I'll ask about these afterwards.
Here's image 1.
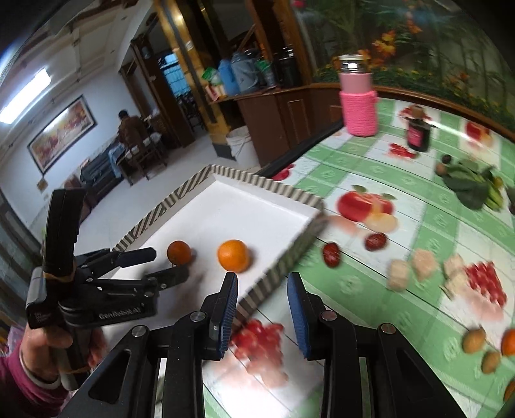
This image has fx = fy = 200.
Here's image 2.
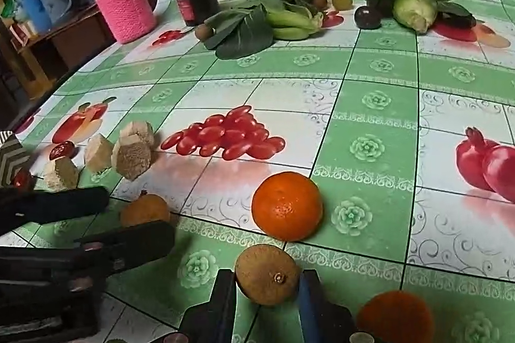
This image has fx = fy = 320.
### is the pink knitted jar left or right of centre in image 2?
left

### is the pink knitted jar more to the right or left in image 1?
right

